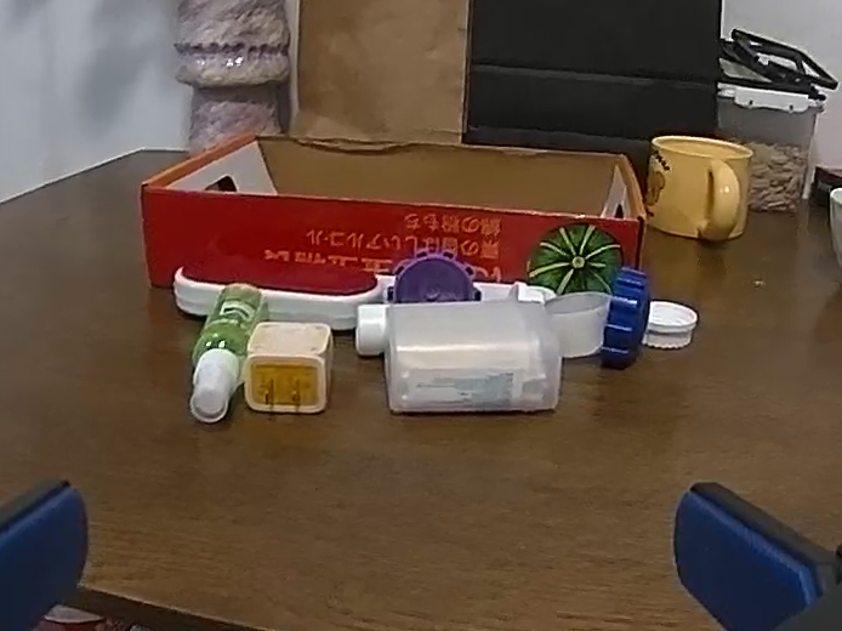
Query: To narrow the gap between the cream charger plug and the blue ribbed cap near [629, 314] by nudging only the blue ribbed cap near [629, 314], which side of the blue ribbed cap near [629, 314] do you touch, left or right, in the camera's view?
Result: right
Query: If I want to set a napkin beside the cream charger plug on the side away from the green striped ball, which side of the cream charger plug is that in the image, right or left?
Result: left
